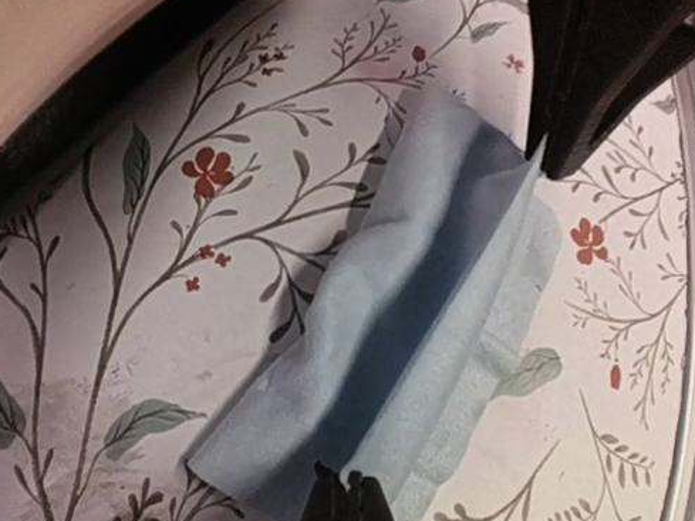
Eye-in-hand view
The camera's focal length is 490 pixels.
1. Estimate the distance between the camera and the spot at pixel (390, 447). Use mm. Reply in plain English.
The z-distance from the camera to the spot at pixel (390, 447) is 113mm.
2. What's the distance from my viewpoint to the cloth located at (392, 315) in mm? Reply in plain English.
The cloth located at (392, 315) sits 126mm from the camera.
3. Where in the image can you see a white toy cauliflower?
The camera can't see the white toy cauliflower from here.
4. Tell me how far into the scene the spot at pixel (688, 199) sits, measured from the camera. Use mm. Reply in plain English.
Relative to the camera, the spot at pixel (688, 199) sits at a depth of 187mm.
